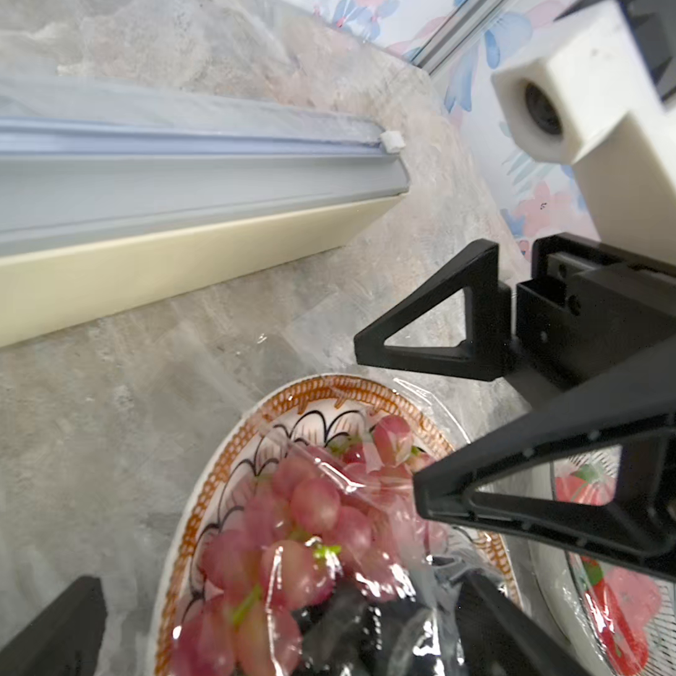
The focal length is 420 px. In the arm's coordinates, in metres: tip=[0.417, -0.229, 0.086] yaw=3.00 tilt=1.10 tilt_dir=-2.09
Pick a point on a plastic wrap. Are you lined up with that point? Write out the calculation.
Plastic wrap: at (319, 630)
Where the gripper would land if lowered vertically: (204, 592)
Gap right in the image: about 0.034 m
Gap up in the image: about -0.009 m
Image right, in the arm's axes = (cos(yaw), sin(yaw)) = (cos(3.00), sin(3.00)) = (-0.990, 0.141)
Image up, in the arm's axes = (-sin(yaw), cos(yaw)) = (-0.141, -0.990)
Move = gap right * image right + gap up * image up = 0.034 * (-0.990, 0.141) + (-0.009) * (-0.141, -0.990) = (-0.032, 0.014) m
New position = tip + move = (0.417, -0.229) + (-0.032, 0.014) = (0.385, -0.215) m
Length of the move = sqrt((-0.032)^2 + 0.014^2) = 0.035 m
Lined up (within 0.02 m)? 0.035 >= 0.02, so no
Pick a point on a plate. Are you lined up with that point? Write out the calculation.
Plate: at (327, 406)
Where the gripper would land if lowered vertically: (204, 592)
Gap right in the image: about 0.048 m
Gap up in the image: about 0.065 m
Image right, in the arm's axes = (cos(yaw), sin(yaw)) = (cos(3.00), sin(3.00)) = (-0.990, 0.141)
Image up, in the arm's axes = (-sin(yaw), cos(yaw)) = (-0.141, -0.990)
Move = gap right * image right + gap up * image up = 0.048 * (-0.990, 0.141) + 0.065 * (-0.141, -0.990) = (-0.057, -0.058) m
New position = tip + move = (0.417, -0.229) + (-0.057, -0.058) = (0.360, -0.287) m
Length of the move = sqrt((-0.057)^2 + (-0.058)^2) = 0.081 m
Lined up (within 0.02 m)? 0.081 >= 0.02, so no
